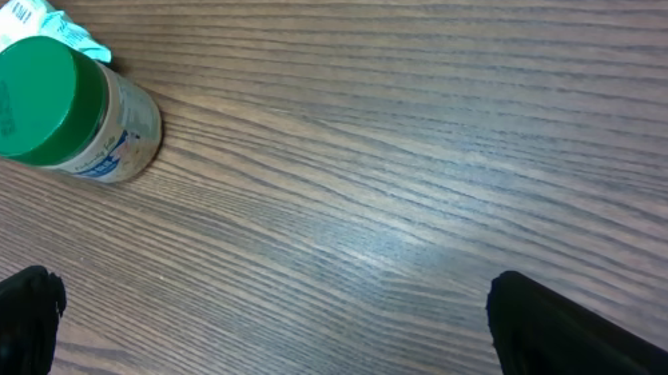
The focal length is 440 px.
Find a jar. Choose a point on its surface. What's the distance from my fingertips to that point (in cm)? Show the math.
Where the fingertips would meet: pixel (282, 291), depth ≈ 9.5 cm
Jar: pixel (66, 119), depth ≈ 21.0 cm
Forward = object depth − fingertip depth = 21.0 − 9.5 = 11.5 cm
Right of the fingertips ≈ -10.6 cm
Down from the fingertips ≈ -4.1 cm
Total distance = √(forward² + right² + down²) = √(11.5² + (-10.6)² + (-4.1)²) = 16.2 cm
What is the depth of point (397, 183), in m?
0.240
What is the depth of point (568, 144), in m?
0.222
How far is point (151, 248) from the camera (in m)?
0.269
